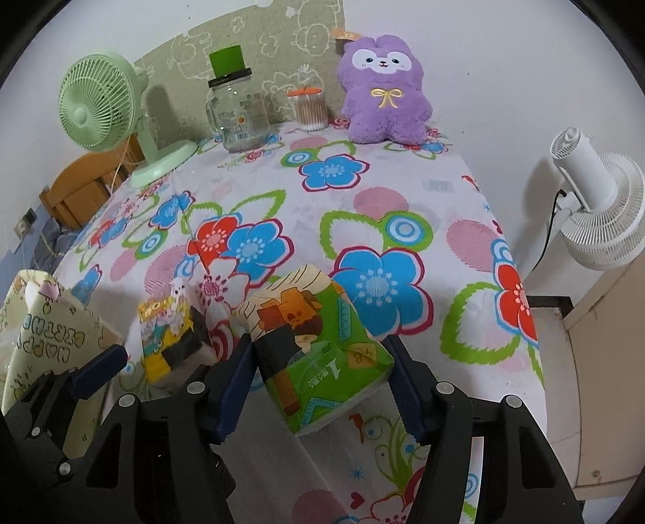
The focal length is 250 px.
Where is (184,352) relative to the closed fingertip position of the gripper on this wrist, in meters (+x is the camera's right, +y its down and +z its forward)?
(-0.086, 0.011, 0.005)

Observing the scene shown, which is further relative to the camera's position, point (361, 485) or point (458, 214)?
point (458, 214)

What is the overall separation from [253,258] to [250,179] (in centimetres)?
14.8

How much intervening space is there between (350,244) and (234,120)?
0.300 m

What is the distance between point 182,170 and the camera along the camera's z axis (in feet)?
1.241

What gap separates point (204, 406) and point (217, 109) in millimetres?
415

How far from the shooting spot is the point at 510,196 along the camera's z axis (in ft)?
1.550

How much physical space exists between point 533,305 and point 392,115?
42.66 inches

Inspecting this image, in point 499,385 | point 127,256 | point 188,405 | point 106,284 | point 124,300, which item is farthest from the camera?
point 127,256

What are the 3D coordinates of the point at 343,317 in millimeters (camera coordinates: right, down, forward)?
(11, 19, 116)

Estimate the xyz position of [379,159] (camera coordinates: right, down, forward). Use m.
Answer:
(0.076, -0.149, 0.287)

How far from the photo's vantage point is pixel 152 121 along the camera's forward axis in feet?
1.427

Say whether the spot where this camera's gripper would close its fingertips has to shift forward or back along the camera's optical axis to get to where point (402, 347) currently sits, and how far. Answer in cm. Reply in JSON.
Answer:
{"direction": "back", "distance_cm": 2.8}

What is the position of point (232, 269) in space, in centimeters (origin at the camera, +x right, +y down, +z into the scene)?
(-7.5, -0.6, 20.3)

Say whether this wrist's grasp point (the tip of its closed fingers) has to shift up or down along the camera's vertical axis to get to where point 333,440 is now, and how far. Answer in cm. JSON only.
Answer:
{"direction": "down", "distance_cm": 5.4}

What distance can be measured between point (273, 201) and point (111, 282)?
0.729 ft

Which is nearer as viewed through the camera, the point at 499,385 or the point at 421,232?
the point at 499,385

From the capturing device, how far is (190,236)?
0.242 metres

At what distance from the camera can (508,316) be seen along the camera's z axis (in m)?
0.141

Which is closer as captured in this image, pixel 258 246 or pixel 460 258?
pixel 460 258

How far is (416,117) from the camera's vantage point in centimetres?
28.5

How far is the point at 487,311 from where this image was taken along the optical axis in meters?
0.147

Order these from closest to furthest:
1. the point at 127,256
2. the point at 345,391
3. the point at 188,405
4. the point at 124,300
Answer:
the point at 188,405, the point at 345,391, the point at 124,300, the point at 127,256

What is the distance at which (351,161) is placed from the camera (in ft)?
0.960

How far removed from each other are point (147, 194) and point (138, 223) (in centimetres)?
10.0

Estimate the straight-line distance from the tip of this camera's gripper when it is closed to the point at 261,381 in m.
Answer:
0.049

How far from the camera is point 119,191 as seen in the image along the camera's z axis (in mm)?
416
